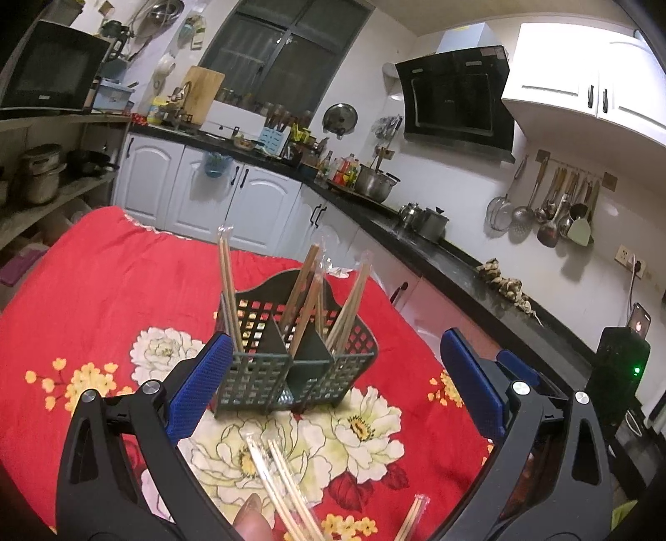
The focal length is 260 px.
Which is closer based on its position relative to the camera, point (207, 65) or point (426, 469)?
point (426, 469)

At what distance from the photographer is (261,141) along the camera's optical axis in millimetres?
1876

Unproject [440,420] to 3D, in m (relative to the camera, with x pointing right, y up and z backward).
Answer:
(0.182, -0.261, -0.349)

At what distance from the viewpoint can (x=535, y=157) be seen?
0.843 meters

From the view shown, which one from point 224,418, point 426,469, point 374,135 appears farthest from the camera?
point 374,135

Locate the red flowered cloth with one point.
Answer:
(104, 291)

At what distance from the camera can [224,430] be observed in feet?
0.684

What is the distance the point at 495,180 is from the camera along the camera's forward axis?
3.429ft

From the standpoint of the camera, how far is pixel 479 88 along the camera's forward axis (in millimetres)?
886

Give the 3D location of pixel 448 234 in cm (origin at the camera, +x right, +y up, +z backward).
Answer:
(61.5, 16.6, -126.5)

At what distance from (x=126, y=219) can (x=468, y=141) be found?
1483 millimetres

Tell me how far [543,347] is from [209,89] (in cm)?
240.3

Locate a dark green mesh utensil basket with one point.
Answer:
(267,375)

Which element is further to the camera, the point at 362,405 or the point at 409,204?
the point at 409,204

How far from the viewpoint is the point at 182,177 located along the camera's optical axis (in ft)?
4.381

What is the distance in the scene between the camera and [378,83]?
1.947 meters

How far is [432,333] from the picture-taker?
23.82 inches

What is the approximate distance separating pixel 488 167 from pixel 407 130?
0.711 m

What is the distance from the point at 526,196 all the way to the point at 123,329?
137.2 cm
